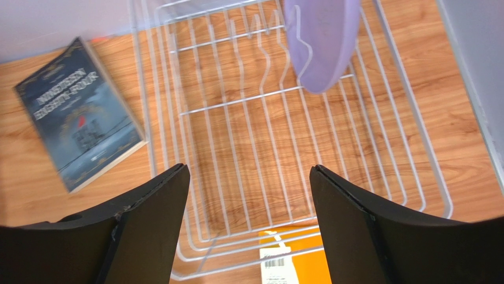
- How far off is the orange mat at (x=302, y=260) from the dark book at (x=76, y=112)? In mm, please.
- 415 mm
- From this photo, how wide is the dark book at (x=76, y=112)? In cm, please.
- 14.9 cm
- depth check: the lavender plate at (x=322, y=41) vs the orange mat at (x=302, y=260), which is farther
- the orange mat
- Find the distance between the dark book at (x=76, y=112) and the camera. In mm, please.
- 407 mm
